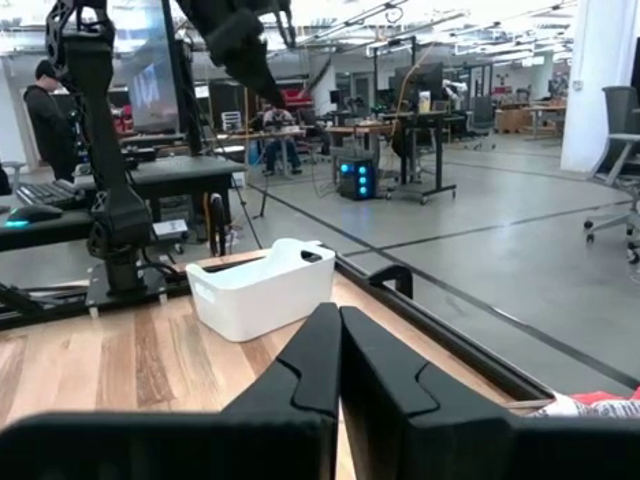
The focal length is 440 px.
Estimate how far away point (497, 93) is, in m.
5.918
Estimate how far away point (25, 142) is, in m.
4.992
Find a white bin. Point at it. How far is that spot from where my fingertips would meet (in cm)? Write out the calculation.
Where the fingertips would meet: pixel (342, 325), depth ~ 10.9 cm
White bin: pixel (265, 293), depth ~ 58.2 cm
Forward = object depth - fingertip depth = 58.2 - 10.9 = 47.3 cm
Right of the fingertips ~ -5.4 cm
Down from the fingertips ~ 3.9 cm
Straight-line distance = sqrt(forward**2 + right**2 + down**2) = sqrt(47.3**2 + (-5.4)**2 + 3.9**2) = 47.8 cm
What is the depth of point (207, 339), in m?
0.604
